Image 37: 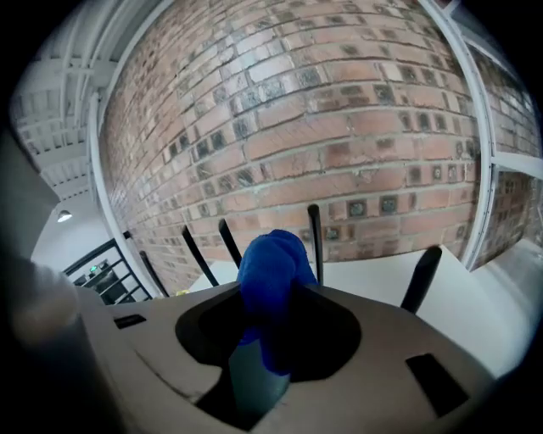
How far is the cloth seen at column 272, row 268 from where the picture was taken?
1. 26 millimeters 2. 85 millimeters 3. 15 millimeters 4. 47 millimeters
2
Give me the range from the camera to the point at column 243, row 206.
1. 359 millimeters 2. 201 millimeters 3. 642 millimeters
1
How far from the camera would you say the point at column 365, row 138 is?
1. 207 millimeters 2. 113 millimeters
1
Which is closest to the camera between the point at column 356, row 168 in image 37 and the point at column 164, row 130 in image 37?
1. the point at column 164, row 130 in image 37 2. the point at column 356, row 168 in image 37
2
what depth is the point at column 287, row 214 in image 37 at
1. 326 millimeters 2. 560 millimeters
1
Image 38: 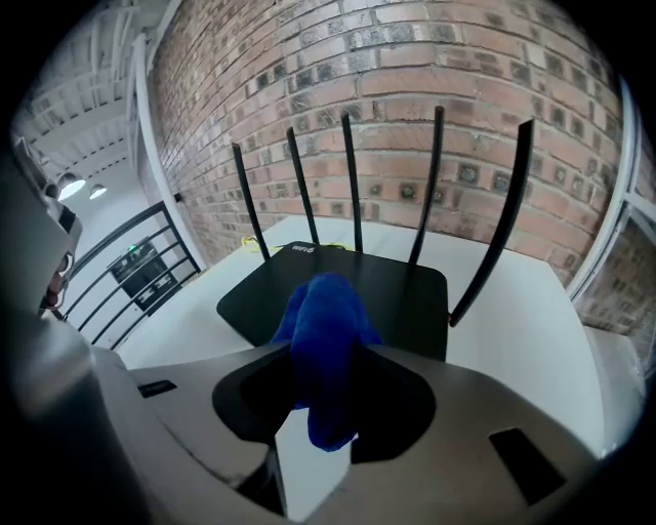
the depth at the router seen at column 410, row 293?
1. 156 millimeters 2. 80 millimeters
1
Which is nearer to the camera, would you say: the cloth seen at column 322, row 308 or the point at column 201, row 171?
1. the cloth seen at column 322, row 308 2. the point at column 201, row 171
1
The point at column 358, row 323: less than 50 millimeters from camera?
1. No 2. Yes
1
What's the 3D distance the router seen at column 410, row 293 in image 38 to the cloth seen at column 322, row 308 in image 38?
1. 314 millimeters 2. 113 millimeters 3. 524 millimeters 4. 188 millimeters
2
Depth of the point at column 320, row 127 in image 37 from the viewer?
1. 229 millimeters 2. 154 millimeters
1
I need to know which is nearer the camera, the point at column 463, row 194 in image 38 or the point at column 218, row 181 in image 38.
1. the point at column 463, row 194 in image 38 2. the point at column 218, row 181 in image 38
1
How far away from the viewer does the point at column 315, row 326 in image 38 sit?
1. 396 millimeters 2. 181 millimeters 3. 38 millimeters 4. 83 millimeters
4
